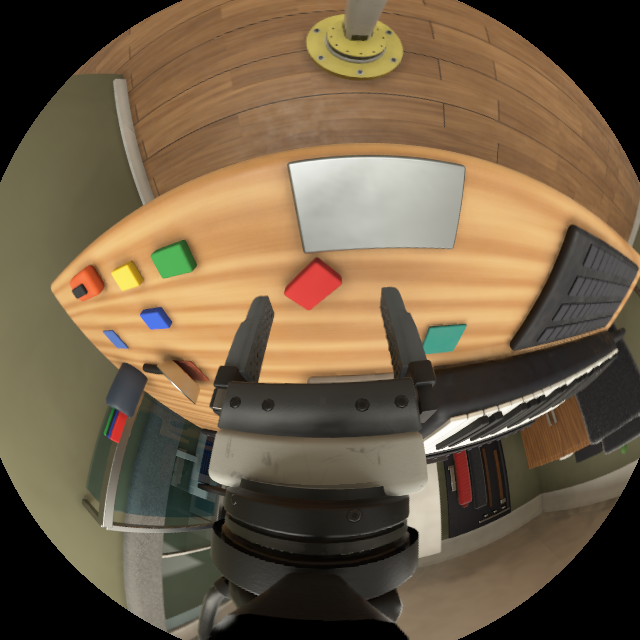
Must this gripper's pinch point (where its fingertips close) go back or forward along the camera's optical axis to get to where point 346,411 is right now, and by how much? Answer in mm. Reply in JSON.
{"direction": "back", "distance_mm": 68}

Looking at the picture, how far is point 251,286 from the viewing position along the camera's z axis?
21.3 cm

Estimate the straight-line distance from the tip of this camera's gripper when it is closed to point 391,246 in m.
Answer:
0.084

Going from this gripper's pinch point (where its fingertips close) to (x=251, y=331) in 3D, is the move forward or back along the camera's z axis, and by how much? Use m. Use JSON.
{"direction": "back", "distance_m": 0.023}

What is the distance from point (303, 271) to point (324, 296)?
0.105 feet

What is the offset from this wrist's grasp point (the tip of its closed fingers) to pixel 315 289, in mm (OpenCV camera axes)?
(-7, -17, 66)

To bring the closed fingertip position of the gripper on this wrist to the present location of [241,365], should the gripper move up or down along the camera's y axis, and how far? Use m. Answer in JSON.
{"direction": "down", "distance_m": 0.033}

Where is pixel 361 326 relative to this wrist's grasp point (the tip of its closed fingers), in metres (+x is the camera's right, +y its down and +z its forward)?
(0.047, 0.020, 0.121)

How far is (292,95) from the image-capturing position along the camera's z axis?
18.52 inches

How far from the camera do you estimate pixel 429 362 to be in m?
0.079

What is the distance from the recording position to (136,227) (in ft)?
0.497

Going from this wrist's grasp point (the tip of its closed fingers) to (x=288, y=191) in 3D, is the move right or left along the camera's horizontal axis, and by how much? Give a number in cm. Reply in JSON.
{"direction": "left", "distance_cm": 2.8}

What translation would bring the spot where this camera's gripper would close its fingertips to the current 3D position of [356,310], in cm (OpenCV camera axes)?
(3.8, 0.1, 10.2)

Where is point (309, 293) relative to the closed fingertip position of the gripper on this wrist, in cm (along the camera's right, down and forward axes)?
(-1.3, -1.3, 7.0)

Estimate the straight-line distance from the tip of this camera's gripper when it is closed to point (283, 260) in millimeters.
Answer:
83

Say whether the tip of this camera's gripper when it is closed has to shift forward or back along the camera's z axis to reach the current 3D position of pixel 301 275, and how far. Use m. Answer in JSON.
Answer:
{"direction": "forward", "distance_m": 0.058}

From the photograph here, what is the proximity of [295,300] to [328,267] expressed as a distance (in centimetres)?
4.7

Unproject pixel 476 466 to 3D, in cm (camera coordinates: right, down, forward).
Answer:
(237.3, 222.1, 199.2)

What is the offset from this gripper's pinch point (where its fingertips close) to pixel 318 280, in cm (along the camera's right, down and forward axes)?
(-0.4, -2.4, 5.8)

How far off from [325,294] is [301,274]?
0.030 m
